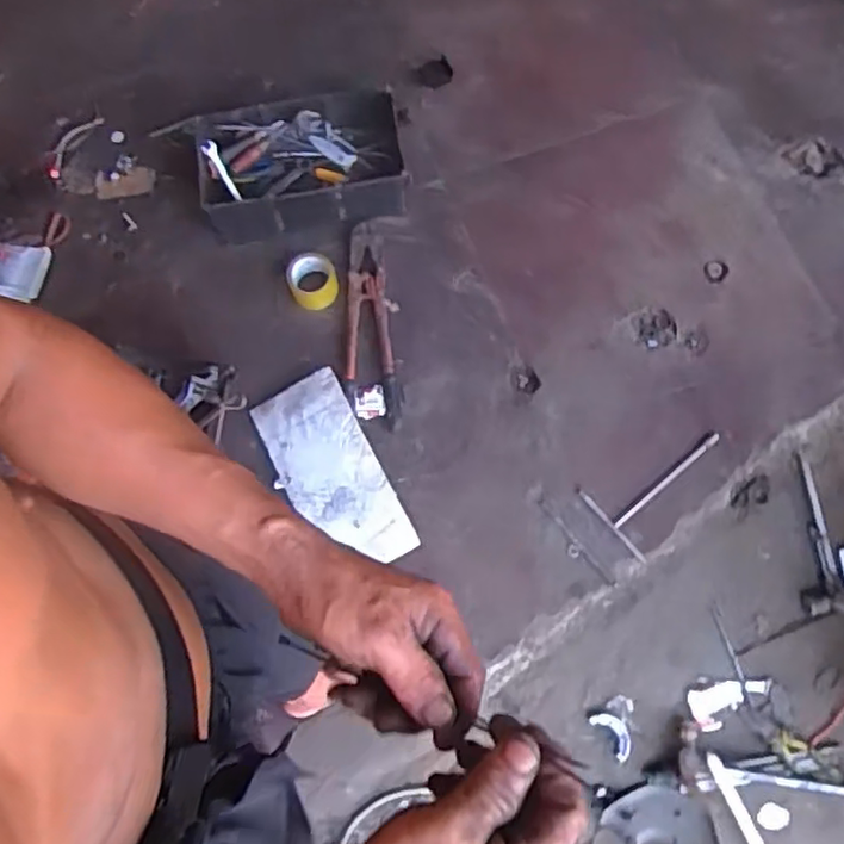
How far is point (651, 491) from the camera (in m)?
1.380
